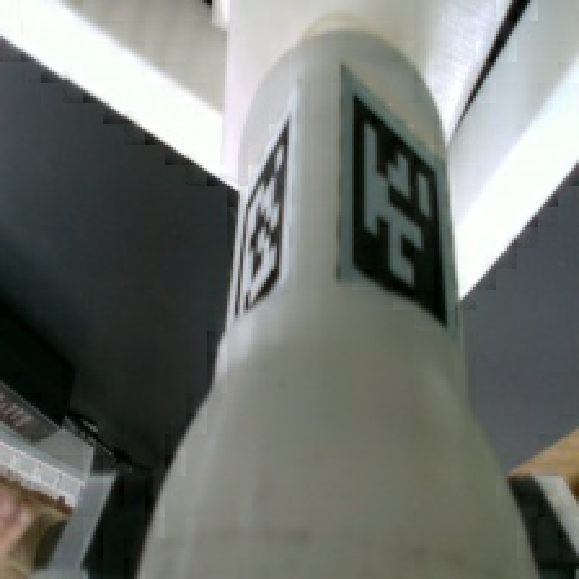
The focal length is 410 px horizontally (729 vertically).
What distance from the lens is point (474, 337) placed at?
0.802 feet

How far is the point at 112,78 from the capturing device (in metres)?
0.151

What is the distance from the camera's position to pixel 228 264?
9.74 inches

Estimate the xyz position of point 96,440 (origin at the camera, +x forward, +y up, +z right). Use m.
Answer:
(0.385, -0.082, -0.185)

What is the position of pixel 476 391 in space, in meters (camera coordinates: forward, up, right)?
(0.272, -0.040, 0.122)

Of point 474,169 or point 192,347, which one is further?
point 192,347

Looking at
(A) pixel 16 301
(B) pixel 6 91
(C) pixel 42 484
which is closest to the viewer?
(B) pixel 6 91

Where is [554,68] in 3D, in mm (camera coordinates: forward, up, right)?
(127, 38, 81)

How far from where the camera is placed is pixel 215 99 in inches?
5.97

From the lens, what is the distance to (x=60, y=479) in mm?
399

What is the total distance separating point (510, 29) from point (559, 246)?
0.267ft

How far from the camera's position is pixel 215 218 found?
0.751 ft

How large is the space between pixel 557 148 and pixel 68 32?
0.553 feet

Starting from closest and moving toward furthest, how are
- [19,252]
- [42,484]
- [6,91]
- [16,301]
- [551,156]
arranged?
[551,156] → [6,91] → [19,252] → [16,301] → [42,484]

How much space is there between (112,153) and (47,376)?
0.176 metres

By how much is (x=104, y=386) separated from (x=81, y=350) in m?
0.033

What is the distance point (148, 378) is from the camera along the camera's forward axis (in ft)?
1.109

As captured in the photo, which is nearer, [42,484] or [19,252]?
[19,252]

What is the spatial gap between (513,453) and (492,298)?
0.117 metres

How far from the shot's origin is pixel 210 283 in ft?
0.852

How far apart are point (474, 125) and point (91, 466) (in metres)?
0.380

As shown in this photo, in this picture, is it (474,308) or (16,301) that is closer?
(474,308)

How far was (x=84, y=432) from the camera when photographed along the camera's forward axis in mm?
377
